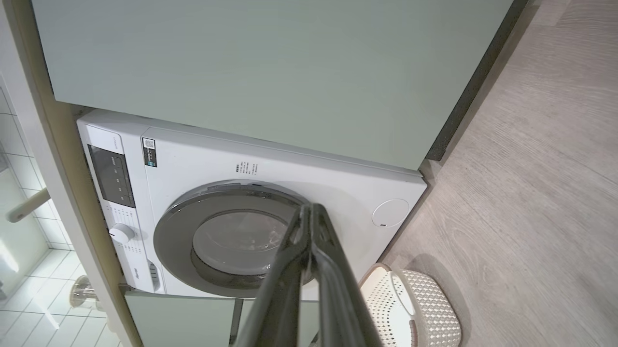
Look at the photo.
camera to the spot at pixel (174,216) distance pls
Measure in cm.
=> 54.8
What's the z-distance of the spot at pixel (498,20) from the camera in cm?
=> 43.5
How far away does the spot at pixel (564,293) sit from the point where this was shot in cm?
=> 34.4
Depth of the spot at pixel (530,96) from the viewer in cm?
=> 44.3
